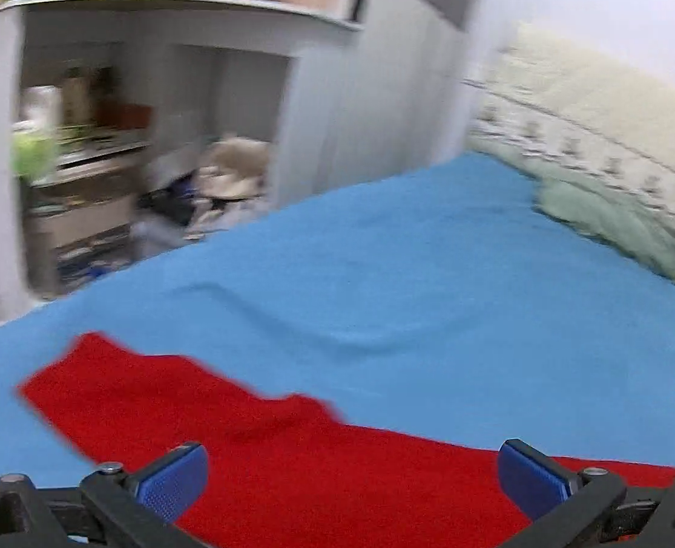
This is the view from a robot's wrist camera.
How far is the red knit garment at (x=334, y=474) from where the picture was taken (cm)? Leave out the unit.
25.2

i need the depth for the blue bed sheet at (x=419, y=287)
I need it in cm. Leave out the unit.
49.7

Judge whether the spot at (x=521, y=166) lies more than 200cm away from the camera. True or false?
false

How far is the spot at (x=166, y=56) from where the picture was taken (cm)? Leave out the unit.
91.0

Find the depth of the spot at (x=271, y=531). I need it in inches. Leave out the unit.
8.2

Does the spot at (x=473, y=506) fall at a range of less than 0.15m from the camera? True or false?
false

